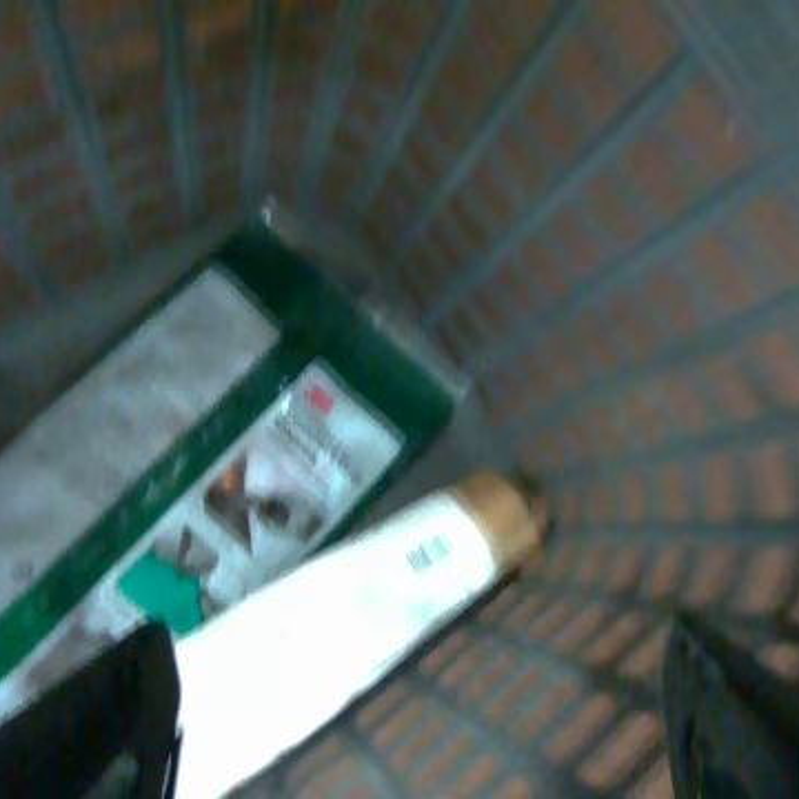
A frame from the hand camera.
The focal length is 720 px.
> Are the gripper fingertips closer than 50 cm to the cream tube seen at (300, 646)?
Yes
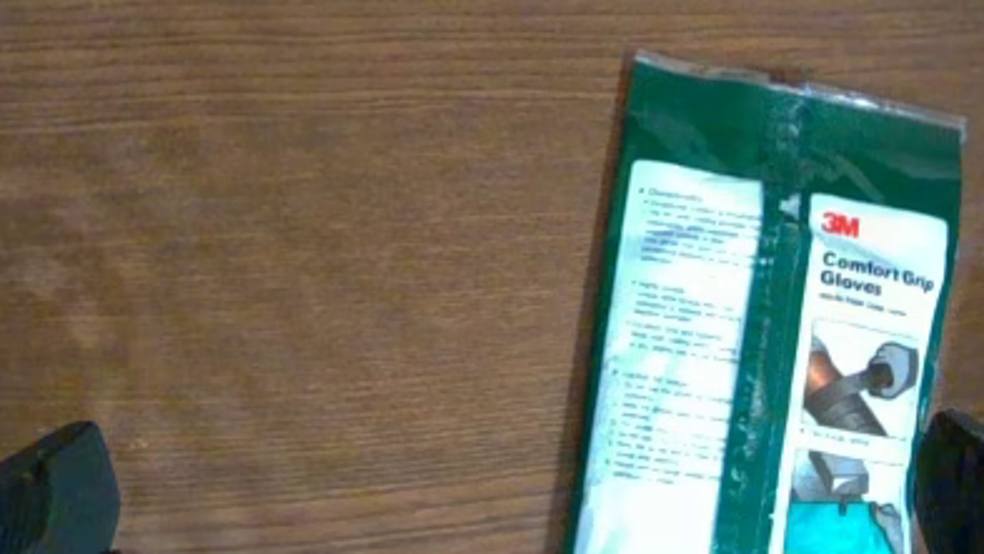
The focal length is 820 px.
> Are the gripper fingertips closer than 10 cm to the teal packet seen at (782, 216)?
No
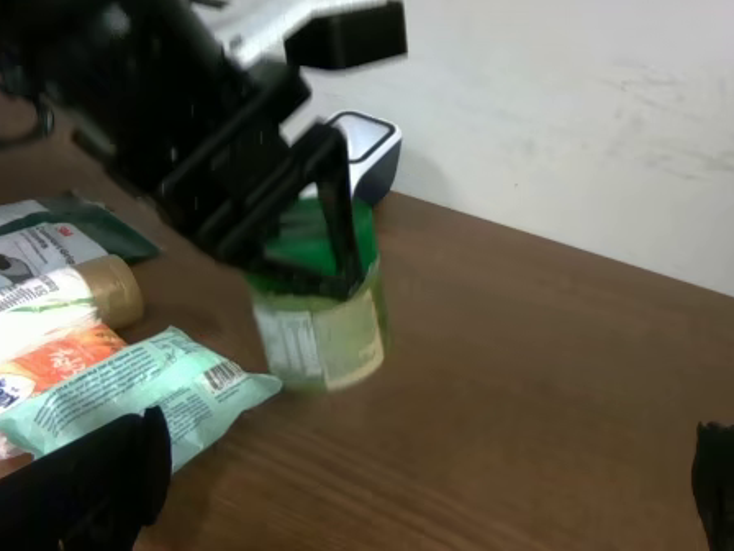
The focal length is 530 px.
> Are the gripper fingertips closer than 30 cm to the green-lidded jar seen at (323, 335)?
Yes
